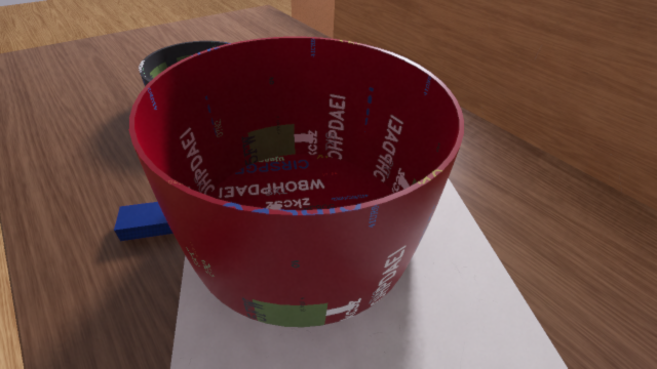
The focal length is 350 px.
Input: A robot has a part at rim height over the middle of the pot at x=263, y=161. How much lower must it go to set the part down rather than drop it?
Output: approximately 13.0 centimetres
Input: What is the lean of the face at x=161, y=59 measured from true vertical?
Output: approximately 2°
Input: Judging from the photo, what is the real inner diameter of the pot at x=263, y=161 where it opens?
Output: approximately 21.4 centimetres
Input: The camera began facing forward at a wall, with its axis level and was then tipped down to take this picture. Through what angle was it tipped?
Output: approximately 43°
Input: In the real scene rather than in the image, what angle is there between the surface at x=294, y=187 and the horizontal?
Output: approximately 0°
